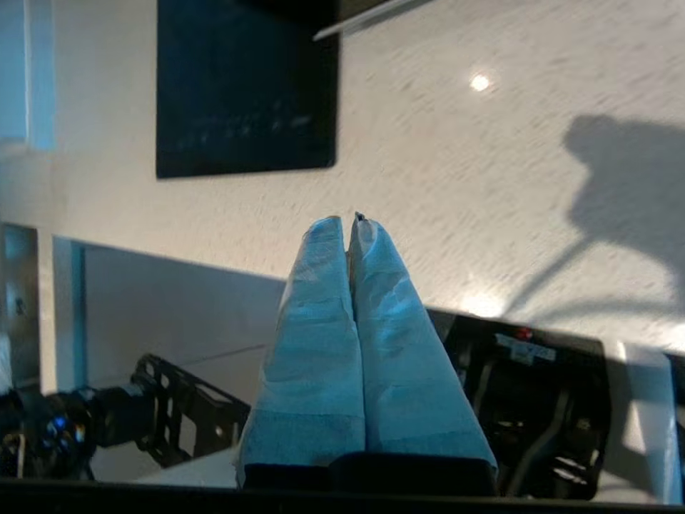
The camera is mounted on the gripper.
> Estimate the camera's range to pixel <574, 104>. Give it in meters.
0.250m from the camera.
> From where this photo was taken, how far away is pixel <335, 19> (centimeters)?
The depth is 33.6cm.
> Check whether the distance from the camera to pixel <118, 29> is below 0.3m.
No
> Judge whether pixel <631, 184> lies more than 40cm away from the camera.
No
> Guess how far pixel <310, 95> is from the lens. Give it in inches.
The camera is 14.2in from pixel <310, 95>.
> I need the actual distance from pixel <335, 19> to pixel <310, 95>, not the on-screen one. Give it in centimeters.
5.6cm
